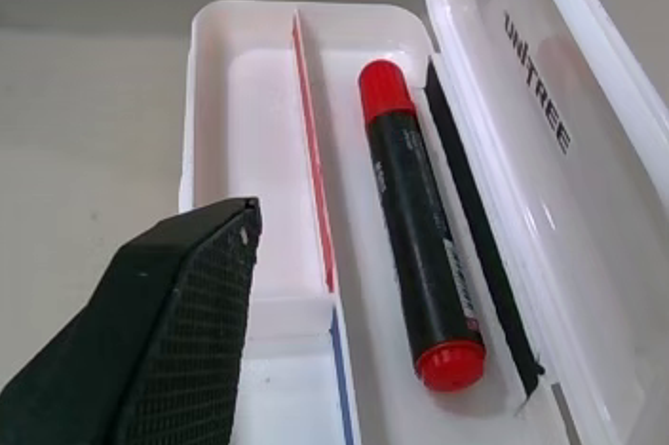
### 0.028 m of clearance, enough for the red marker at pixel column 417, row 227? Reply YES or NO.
YES

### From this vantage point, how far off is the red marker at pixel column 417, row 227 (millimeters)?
In this image, the depth of the red marker at pixel column 417, row 227 is roughly 214 mm.

